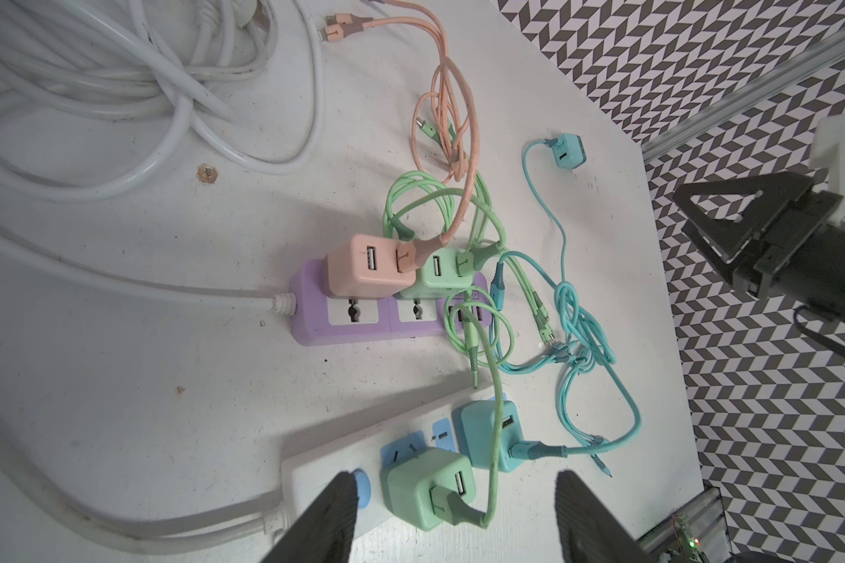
end effector approach distance the mint green charger block at pixel x=423, y=487: 5.1 cm
required lateral move for the mint green charger block at pixel x=423, y=487: left
